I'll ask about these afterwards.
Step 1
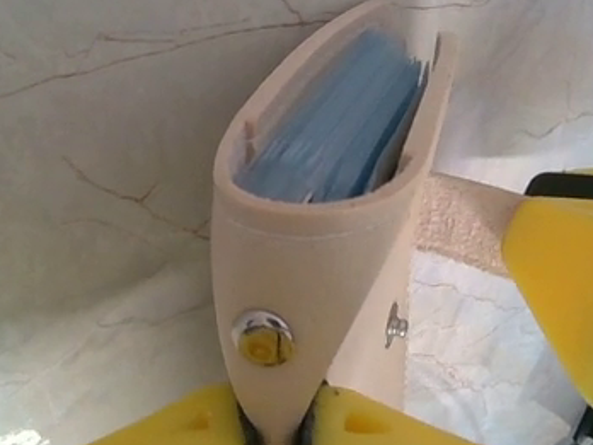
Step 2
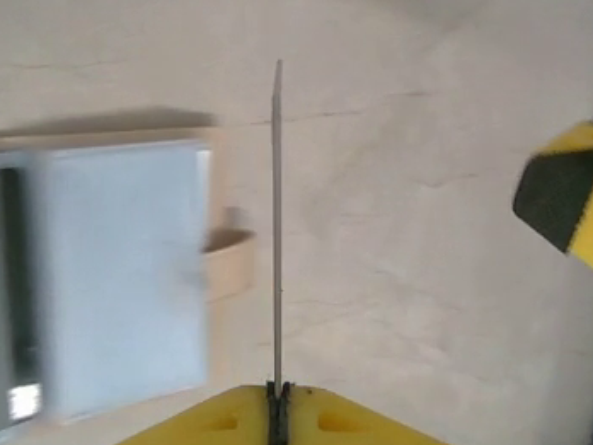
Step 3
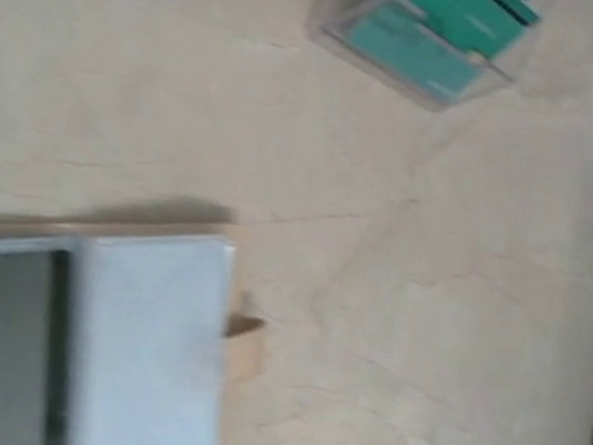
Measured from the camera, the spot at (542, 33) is 43.6 cm away.
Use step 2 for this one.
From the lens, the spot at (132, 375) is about 24.5 cm away.
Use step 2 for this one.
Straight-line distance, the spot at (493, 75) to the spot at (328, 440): 33.1 cm.
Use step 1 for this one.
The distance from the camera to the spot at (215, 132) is 10.7 cm.
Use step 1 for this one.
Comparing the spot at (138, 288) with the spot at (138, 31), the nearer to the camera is the spot at (138, 31).
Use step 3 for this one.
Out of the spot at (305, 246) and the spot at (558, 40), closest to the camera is the spot at (305, 246).
